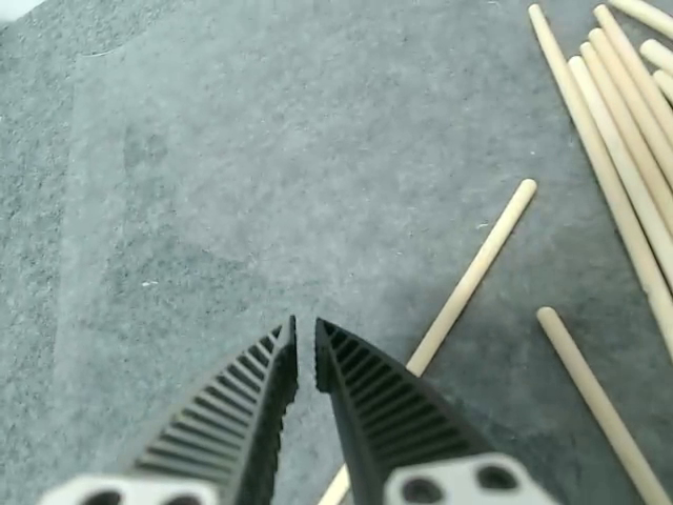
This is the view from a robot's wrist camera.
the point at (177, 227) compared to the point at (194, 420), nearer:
point at (194, 420)
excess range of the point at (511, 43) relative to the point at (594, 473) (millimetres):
62
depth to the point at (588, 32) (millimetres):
187
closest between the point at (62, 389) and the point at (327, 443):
point at (327, 443)
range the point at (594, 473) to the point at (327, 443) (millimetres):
83
